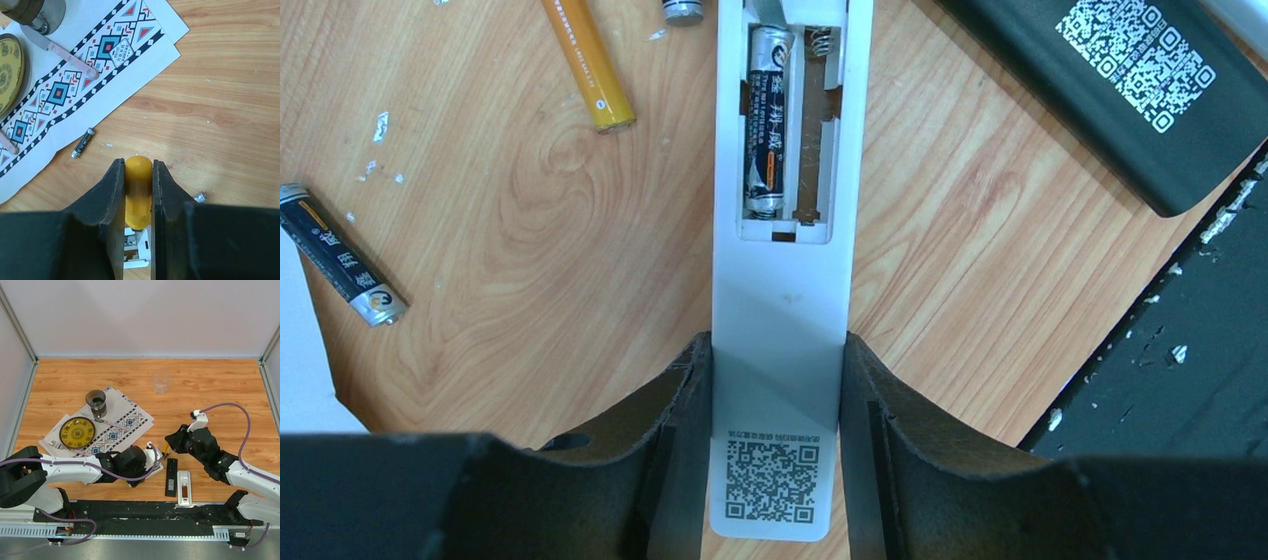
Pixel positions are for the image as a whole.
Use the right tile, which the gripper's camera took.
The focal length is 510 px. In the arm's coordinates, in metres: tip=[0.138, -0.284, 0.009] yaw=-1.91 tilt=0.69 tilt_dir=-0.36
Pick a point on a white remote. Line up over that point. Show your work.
White remote: at (782, 285)
Where the gripper would land: (778, 343)
Offset right in the image ≈ 0.000 m
Offset up in the image ≈ 0.021 m
Image right, in the arm's axes = (cos(yaw), sin(yaw)) = (cos(-1.91), sin(-1.91)) = (-0.333, -0.943)
Image up, in the arm's axes = (-sin(yaw), cos(yaw)) = (0.943, -0.333)
Move = offset right × image right + offset up × image up = 0.000 × (-0.333, -0.943) + 0.021 × (0.943, -0.333) = (0.020, -0.007) m
New position = tip + move = (0.138, -0.284) + (0.020, -0.007) = (0.158, -0.291) m
Distance to move = √(0.020² + (-0.007)²) = 0.021 m
Lined up before moving (within 0.02 m)? 0.021 ≥ 0.02, so no
